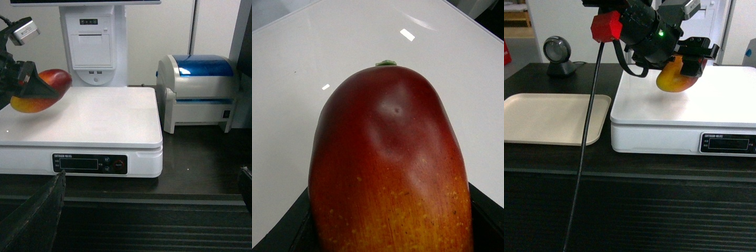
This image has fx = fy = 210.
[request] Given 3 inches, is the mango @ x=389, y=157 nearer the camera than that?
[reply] Yes.
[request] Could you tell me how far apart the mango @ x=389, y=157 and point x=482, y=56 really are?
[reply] 8.1 inches.
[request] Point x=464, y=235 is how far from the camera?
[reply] 2.6 inches.
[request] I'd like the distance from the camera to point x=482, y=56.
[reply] 8.8 inches.
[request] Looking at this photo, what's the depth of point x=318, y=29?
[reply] 8.2 inches.
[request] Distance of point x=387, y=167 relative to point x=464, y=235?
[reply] 1.3 inches.
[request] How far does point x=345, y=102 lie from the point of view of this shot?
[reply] 2.9 inches.
